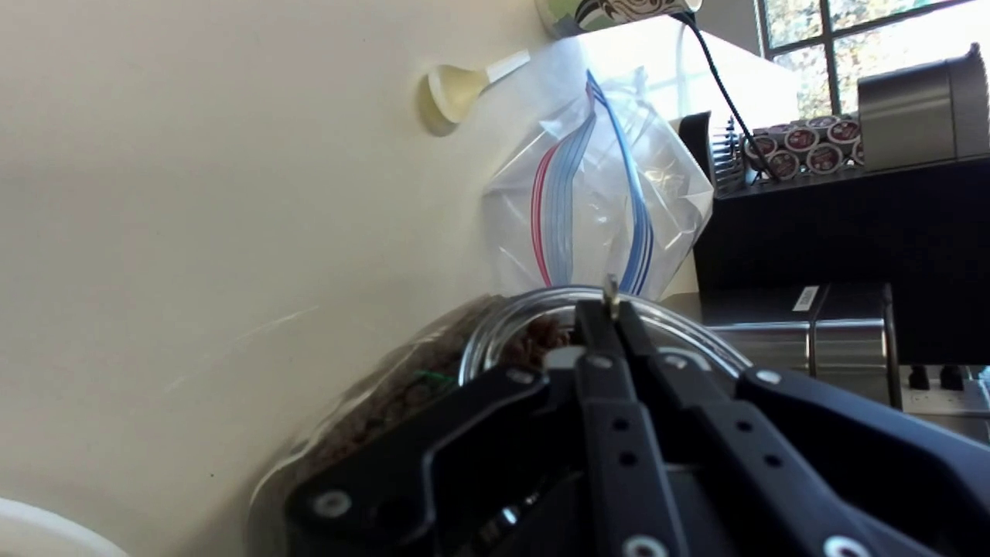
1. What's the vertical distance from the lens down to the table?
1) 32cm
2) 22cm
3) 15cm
2)
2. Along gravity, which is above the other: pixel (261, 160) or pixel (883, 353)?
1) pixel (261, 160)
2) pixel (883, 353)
2)
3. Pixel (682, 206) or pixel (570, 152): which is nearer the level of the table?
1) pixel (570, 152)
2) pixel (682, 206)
1)
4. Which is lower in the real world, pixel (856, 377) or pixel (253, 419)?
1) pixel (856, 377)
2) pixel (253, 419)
2)
